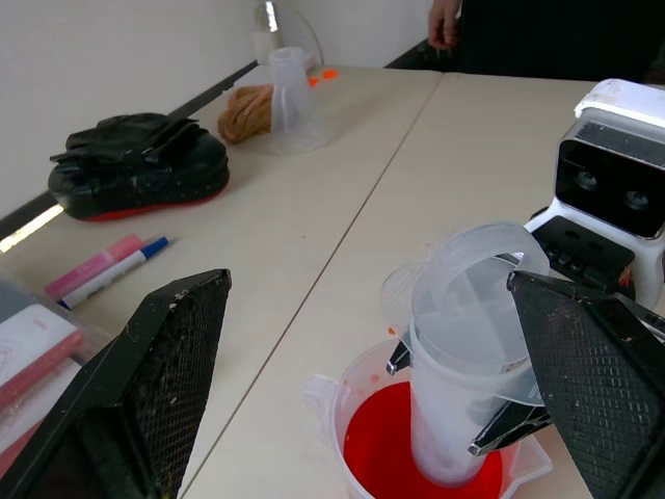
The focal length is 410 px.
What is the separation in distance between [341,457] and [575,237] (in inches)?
5.92

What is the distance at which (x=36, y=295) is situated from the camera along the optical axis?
0.36 meters

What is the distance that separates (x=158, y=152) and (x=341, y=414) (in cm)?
37.8

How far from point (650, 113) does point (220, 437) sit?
1.013 feet

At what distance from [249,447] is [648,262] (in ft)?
0.87

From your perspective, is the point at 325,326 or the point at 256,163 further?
the point at 256,163

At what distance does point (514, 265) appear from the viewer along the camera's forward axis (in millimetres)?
125

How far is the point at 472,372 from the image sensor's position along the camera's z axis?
0.392 feet

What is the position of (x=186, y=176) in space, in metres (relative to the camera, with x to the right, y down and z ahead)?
(-0.175, -0.092, 0.491)

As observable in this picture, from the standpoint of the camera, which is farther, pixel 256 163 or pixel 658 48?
pixel 658 48

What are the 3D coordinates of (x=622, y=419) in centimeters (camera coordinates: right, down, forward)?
(4.6, 2.6, 6.4)

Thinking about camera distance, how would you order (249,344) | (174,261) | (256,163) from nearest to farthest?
(249,344), (174,261), (256,163)

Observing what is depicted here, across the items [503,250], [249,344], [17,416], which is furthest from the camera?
[249,344]

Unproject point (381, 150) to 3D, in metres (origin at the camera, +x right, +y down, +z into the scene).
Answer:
(0.070, -0.144, 0.574)

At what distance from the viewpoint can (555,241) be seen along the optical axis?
16.7 cm

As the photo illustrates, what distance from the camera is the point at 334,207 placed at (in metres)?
0.49

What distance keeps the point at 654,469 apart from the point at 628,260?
0.398ft

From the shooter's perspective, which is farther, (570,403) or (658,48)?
(658,48)

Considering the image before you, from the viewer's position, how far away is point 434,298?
0.12 metres

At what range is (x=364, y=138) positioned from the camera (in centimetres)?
60.3

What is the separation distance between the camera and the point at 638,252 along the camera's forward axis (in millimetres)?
158

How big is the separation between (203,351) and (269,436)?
0.24 m

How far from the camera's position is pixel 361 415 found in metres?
0.23
